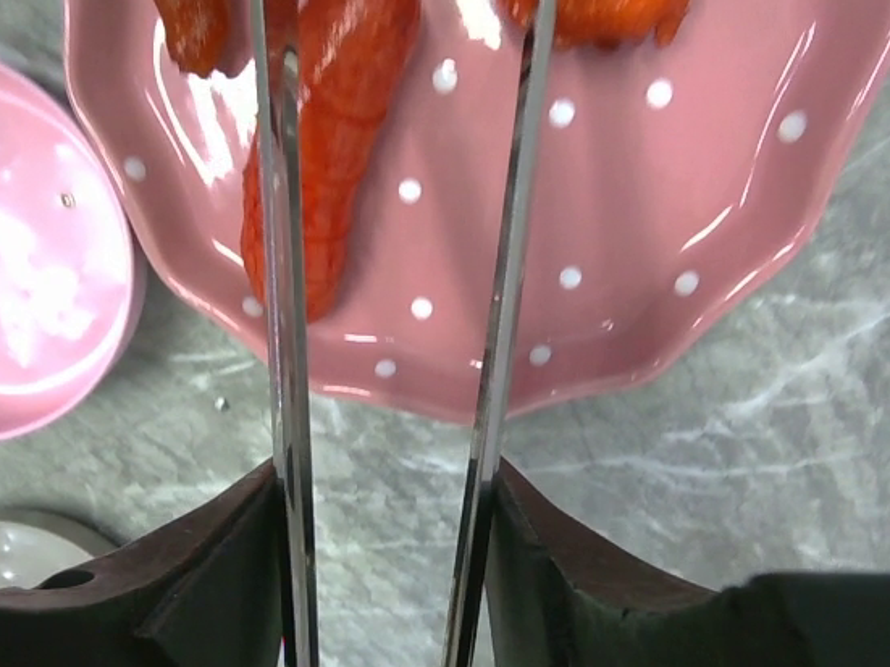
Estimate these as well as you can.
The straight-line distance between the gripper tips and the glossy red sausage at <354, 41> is 9.6 centimeters.
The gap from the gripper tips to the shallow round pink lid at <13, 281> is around 14.2 centimeters.
